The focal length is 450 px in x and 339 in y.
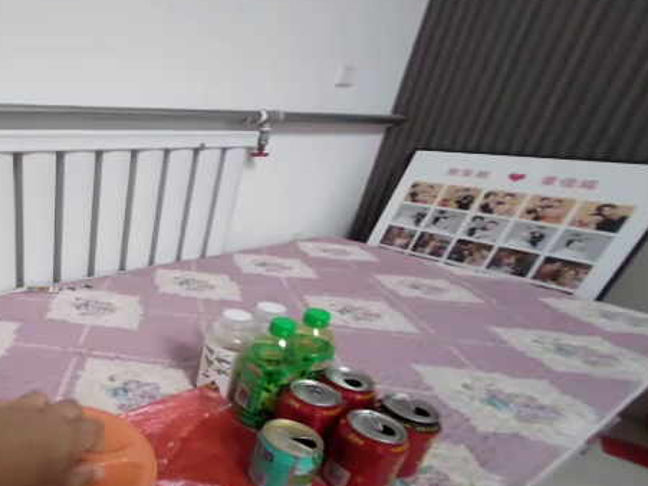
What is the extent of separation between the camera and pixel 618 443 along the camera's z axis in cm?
176.2

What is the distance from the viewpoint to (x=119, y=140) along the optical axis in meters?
0.953

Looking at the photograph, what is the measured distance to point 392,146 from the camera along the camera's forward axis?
196.4cm

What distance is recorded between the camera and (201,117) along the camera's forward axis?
1.163 metres

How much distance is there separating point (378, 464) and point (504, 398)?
15.72 inches

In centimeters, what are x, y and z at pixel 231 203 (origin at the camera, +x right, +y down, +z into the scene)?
(-24.3, -15.5, 138.6)

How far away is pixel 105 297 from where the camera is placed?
36.51 inches

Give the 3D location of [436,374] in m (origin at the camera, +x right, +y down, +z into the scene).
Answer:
(0.161, 0.288, 0.941)

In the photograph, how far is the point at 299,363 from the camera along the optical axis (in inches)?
25.73

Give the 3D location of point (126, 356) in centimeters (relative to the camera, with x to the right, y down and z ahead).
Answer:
(-30.2, 25.9, 72.7)

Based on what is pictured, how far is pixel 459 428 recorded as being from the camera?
0.794 meters

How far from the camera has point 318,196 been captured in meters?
1.824

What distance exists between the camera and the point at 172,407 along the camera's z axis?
0.613m

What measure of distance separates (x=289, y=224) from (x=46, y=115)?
1.064m
